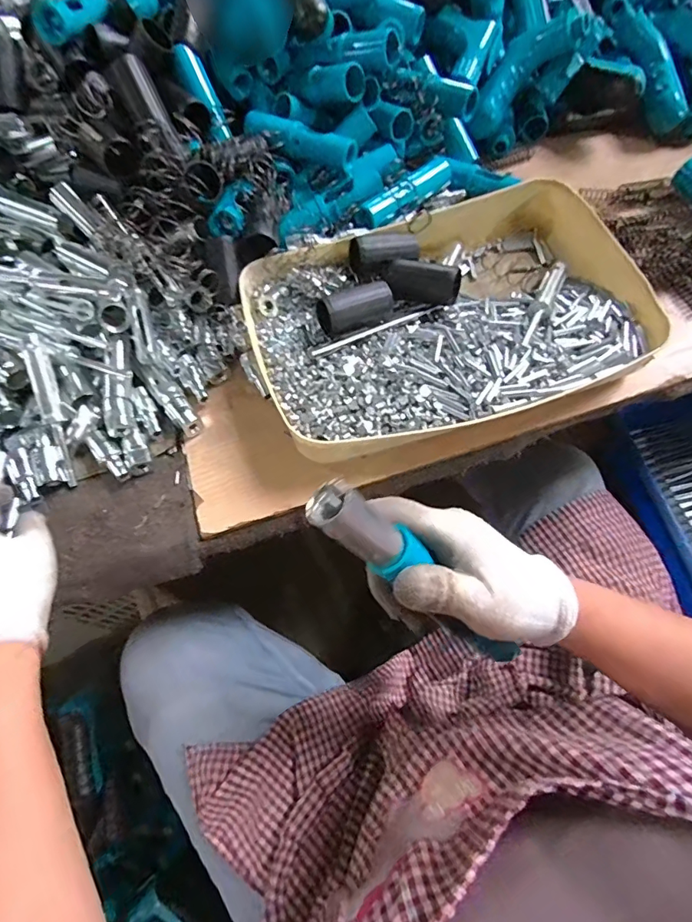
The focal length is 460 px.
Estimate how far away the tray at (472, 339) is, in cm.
42.2
